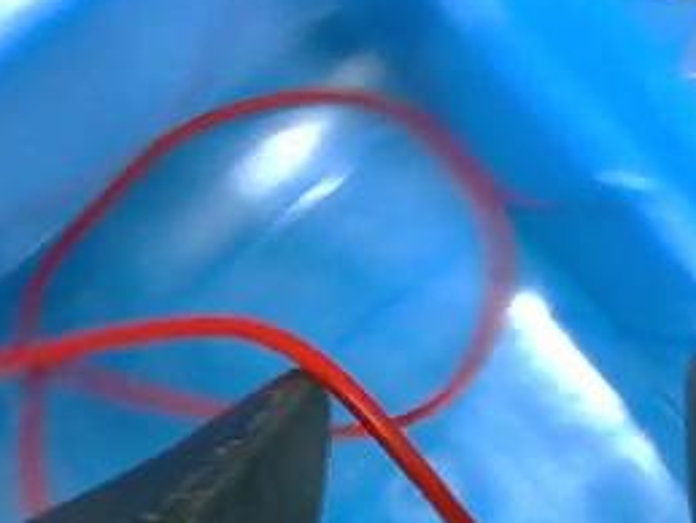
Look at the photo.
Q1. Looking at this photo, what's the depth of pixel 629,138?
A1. Roughly 17.0 centimetres.

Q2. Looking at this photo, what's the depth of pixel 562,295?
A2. I'd estimate 27.5 centimetres.

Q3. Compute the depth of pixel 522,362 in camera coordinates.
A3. 27.7 centimetres from the camera.

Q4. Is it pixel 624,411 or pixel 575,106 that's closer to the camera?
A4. Going with pixel 575,106.

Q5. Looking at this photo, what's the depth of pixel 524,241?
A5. It's about 27.5 centimetres away.

